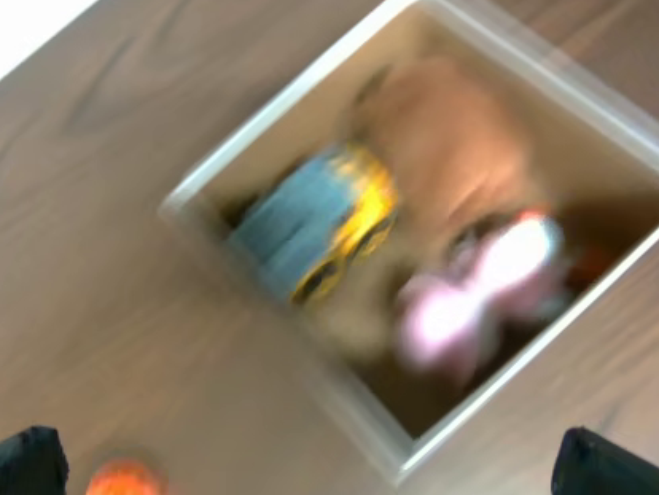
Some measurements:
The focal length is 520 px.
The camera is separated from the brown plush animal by 11.2 inches.
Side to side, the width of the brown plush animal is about 2.8 inches.
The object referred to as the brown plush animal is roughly 3.9 inches long.
